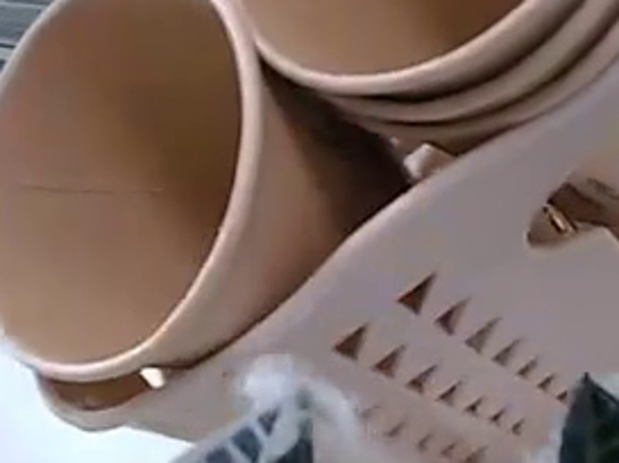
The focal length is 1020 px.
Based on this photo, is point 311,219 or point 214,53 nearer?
point 311,219

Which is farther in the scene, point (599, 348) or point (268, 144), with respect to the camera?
point (599, 348)

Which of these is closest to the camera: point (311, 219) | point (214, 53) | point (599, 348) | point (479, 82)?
point (479, 82)

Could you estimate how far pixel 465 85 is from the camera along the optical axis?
152mm

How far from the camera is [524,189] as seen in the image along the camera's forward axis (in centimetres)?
17.5

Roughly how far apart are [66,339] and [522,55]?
9.8cm

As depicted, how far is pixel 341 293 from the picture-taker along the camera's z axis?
0.577 feet

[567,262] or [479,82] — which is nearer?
[479,82]

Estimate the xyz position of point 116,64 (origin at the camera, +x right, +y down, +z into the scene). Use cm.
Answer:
(-3.7, -3.2, 20.2)

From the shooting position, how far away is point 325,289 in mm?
173

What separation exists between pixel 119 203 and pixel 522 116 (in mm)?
94

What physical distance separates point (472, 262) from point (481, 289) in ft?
0.043

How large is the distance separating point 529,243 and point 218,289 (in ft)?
0.214

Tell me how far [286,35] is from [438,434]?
11.8cm

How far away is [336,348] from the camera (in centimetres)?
19.2

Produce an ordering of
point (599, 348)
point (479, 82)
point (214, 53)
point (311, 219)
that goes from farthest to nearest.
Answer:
point (599, 348)
point (214, 53)
point (311, 219)
point (479, 82)

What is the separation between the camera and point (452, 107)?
15.5 centimetres

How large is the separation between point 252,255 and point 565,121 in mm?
54

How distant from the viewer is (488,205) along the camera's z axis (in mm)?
174

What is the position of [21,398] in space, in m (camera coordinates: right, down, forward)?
(-0.115, 0.067, 0.420)

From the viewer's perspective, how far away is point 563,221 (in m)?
0.208

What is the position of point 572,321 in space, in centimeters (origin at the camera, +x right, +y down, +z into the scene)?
(6.0, 2.1, 23.2)

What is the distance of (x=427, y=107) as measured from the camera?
15.7 cm
